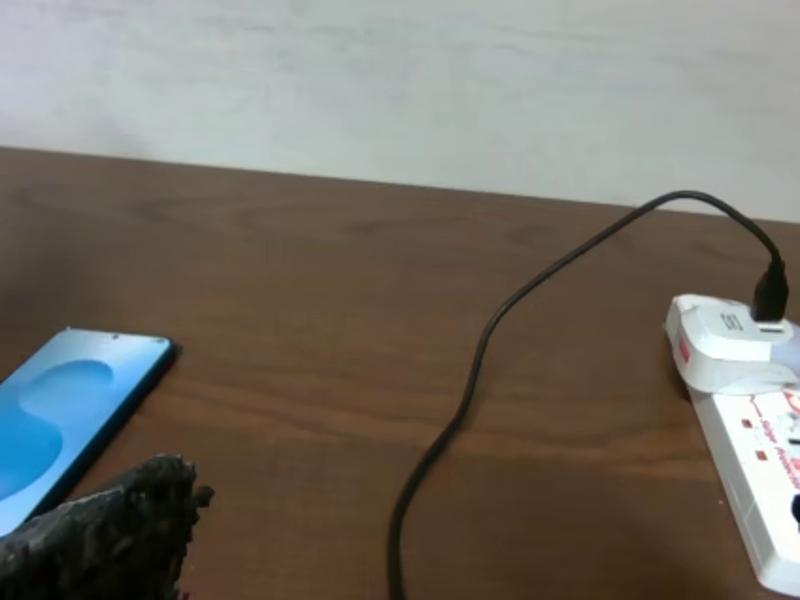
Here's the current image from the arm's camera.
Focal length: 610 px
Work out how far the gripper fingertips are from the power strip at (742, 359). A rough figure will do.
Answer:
28 cm
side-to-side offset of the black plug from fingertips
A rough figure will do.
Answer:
Right: 17 cm
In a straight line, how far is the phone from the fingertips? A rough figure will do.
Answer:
29 cm
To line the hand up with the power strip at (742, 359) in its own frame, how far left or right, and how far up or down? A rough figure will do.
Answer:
Right: 14 cm and down: 11 cm
